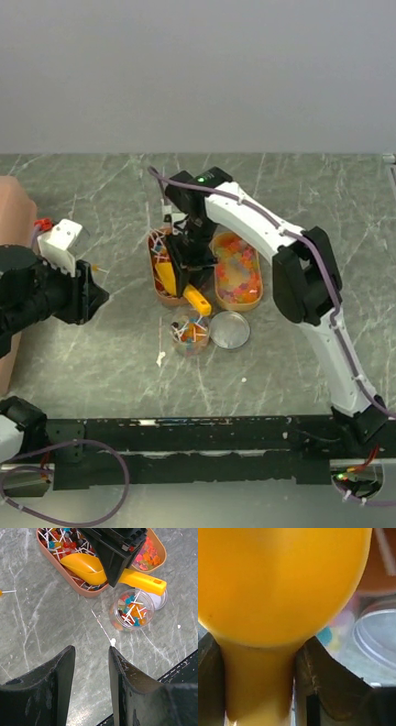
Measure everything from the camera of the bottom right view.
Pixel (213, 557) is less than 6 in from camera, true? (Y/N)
Y

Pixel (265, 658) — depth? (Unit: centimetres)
around 12.2 cm

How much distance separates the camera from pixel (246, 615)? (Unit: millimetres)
around 120 mm

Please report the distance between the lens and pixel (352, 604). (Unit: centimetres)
around 23.7 cm

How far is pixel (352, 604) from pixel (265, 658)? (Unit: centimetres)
around 12.5 cm

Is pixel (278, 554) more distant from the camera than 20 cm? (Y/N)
N

